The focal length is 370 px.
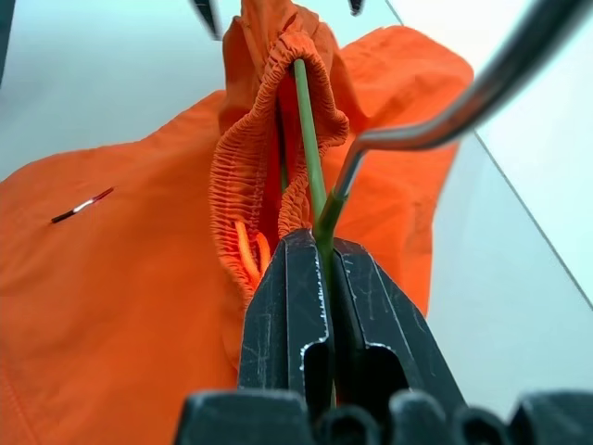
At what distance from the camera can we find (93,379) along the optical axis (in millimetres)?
172

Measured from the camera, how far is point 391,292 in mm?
69

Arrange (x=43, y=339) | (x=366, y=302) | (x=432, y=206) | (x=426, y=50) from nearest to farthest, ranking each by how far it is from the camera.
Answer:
(x=366, y=302) < (x=43, y=339) < (x=432, y=206) < (x=426, y=50)

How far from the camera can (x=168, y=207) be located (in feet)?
0.71

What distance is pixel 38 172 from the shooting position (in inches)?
8.60

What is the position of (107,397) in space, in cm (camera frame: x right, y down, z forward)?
(-8.6, 8.2, 16.9)

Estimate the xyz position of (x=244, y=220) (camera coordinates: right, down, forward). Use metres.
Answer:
(-0.018, -0.001, 0.138)

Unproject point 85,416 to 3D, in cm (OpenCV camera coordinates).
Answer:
(-9.4, 8.9, 16.5)

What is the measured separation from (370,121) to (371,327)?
0.783 feet

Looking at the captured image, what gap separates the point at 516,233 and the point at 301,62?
252 millimetres

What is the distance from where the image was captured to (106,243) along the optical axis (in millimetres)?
201

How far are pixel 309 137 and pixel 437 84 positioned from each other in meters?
0.24

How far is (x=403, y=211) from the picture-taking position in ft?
0.75

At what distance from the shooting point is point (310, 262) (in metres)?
0.07

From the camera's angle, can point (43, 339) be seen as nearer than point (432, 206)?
Yes

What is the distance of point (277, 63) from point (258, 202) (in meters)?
0.05

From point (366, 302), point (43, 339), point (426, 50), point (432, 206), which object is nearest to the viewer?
point (366, 302)

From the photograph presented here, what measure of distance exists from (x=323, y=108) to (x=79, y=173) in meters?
0.17

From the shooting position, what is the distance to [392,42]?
0.35 m

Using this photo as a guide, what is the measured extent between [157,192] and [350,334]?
0.18 m

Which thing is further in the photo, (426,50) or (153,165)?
(426,50)

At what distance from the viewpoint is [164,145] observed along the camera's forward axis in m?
0.24

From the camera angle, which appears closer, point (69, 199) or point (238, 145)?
point (238, 145)
